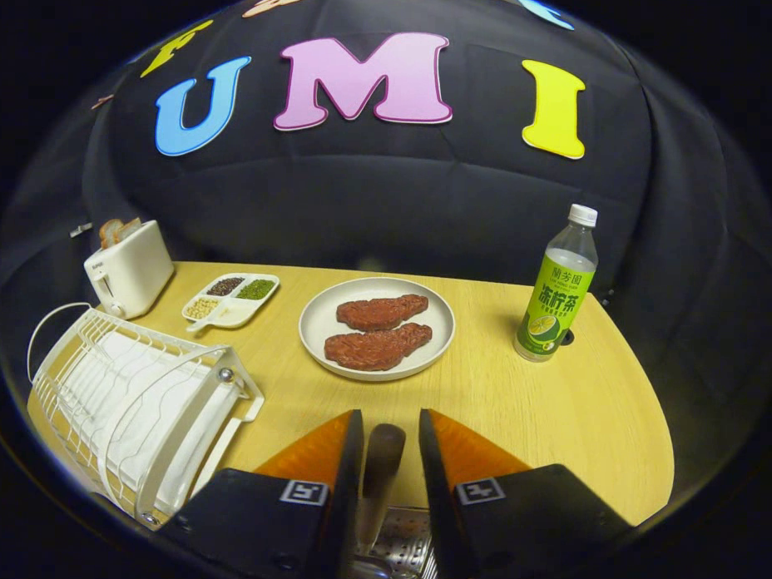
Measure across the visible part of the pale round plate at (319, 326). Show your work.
Physical span ~ 19.5 cm
Edges: (299, 329), (454, 329)
Span in pixels = 454 - 299 = 155 px
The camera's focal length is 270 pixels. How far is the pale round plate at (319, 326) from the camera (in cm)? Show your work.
Distance from the camera = focal length * physical span / span in pixels = 270 * 19.5 / 155 = 34.0 cm
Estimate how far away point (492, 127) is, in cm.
39.4
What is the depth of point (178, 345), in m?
0.227
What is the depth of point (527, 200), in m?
0.478
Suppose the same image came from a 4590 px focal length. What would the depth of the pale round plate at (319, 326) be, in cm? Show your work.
Distance from the camera = focal length * physical span / span in pixels = 4590 * 19.5 / 155 = 577.5 cm
